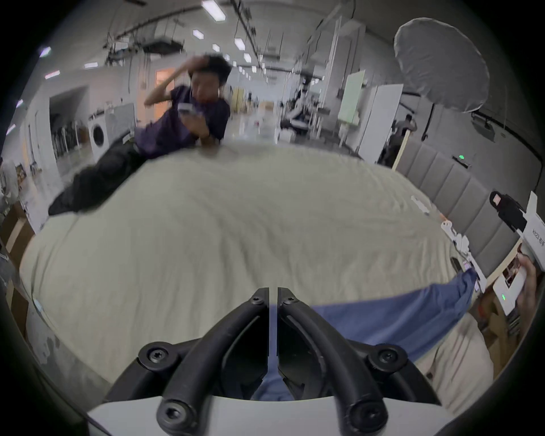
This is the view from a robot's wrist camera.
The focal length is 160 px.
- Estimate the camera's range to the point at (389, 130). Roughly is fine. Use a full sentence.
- From the viewpoint of this photo, the point at (389, 130) is 212 cm away.
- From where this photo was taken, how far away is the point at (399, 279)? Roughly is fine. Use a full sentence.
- The point at (399, 279) sits 24 cm from the camera.
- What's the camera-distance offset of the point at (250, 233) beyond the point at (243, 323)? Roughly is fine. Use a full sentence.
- The point at (250, 233) is more remote from the camera than the point at (243, 323) by 19 cm.
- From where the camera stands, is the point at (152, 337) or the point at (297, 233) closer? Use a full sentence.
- Out of the point at (152, 337) and the point at (297, 233), closest to the camera is the point at (152, 337).
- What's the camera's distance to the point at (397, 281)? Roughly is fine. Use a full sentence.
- The camera is separated from the point at (397, 281) by 23 cm.
